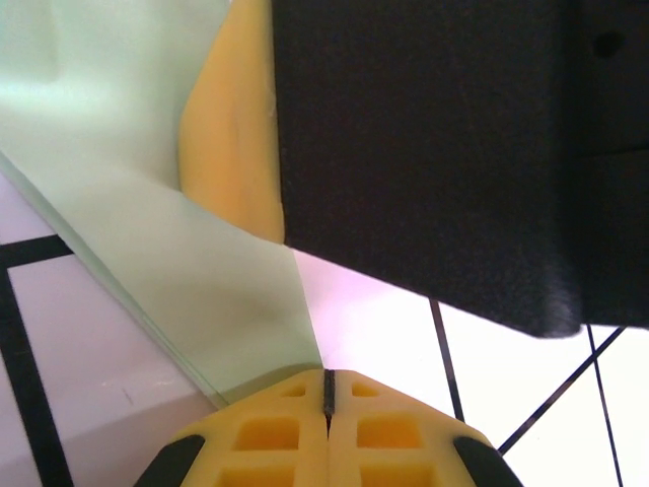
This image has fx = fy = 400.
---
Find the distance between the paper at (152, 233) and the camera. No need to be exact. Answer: 8 centimetres
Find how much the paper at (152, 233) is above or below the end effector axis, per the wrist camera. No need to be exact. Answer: up by 4 centimetres
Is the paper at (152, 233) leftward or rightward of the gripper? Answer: left
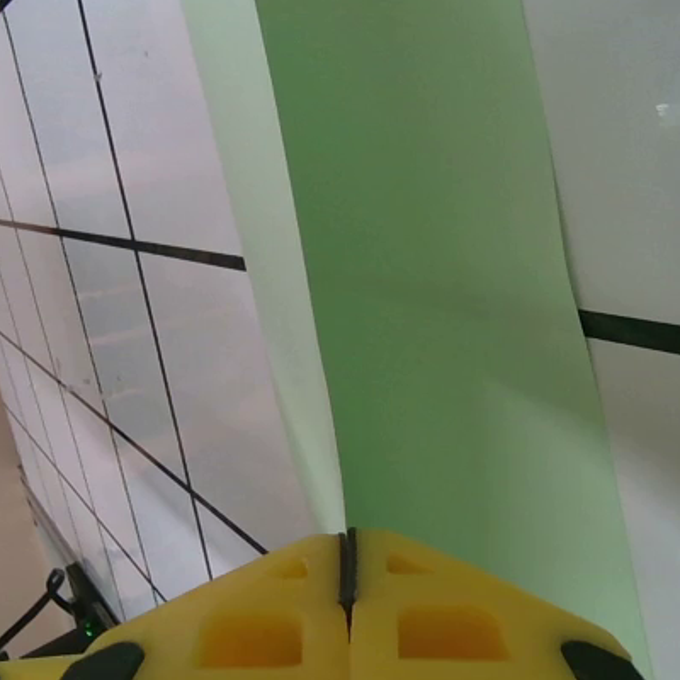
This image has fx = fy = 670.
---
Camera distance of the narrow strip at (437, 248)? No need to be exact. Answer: 11 centimetres
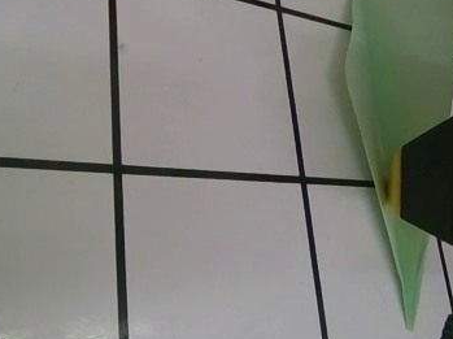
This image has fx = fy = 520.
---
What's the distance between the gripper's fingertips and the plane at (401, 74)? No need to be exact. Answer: 26 centimetres
